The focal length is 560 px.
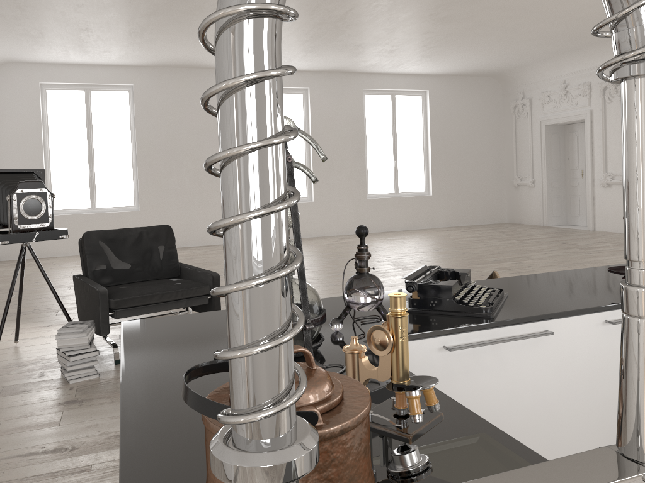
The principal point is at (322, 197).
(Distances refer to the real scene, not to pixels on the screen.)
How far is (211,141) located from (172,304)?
26.3 feet

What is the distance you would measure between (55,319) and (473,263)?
557 centimetres

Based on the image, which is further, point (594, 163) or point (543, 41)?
point (594, 163)

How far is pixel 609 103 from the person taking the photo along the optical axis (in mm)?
11463

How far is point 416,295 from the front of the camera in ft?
6.05

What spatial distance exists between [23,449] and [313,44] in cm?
852

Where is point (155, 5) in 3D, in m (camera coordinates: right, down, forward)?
(-2.30, -2.64, 7.66)

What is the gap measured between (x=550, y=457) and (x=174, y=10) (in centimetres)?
762

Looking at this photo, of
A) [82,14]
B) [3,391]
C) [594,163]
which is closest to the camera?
[3,391]

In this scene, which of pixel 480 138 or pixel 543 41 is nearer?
pixel 543 41

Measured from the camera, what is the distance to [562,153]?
44.0 ft

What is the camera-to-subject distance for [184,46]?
999 centimetres

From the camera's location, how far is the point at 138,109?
11541 millimetres

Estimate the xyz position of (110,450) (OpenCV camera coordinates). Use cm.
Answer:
(-108, 129, 283)

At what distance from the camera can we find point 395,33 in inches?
381

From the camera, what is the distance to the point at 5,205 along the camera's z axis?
4.36 meters

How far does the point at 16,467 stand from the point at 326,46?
893 cm

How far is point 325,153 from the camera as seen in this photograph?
12.9 metres

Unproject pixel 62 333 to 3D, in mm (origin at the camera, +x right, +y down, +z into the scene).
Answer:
(-1801, 946, 3851)

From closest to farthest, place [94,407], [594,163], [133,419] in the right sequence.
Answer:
[133,419] < [94,407] < [594,163]

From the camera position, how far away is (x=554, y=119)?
42.3 feet

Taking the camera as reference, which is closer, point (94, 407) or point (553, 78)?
point (94, 407)

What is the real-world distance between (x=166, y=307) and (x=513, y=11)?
23.0 feet
